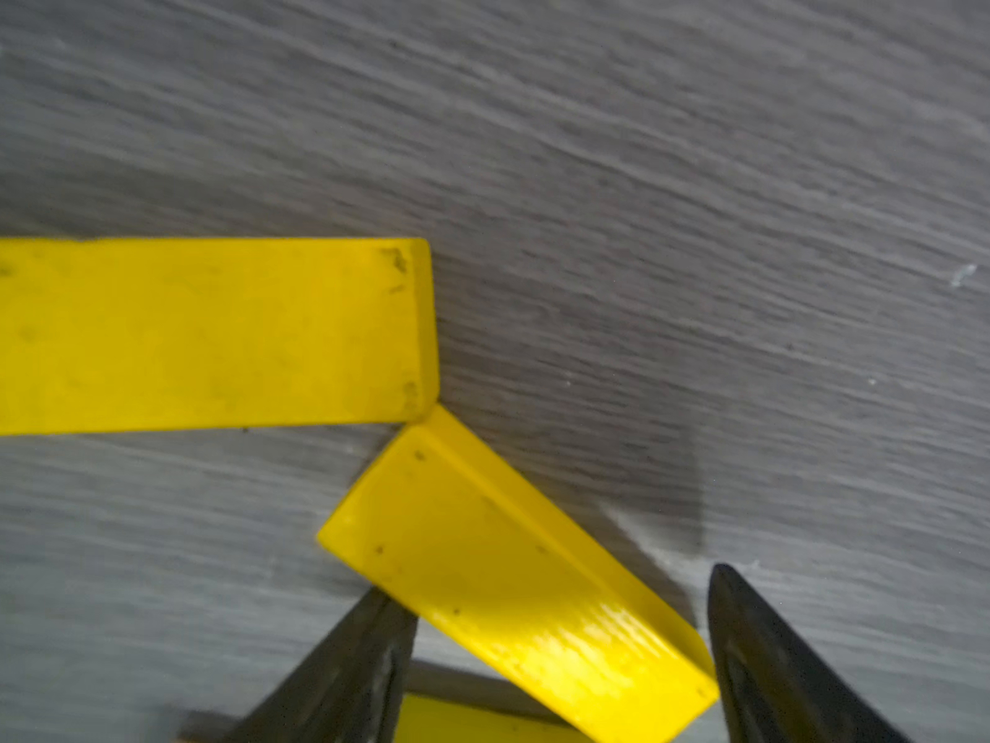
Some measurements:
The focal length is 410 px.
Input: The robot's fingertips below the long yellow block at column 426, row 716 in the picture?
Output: no
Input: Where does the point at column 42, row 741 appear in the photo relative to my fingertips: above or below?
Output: below
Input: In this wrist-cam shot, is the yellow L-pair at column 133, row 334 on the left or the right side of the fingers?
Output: left
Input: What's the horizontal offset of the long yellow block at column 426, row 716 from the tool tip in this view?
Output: left by 3.0 centimetres
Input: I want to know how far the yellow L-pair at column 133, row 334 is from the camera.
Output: 6.4 centimetres
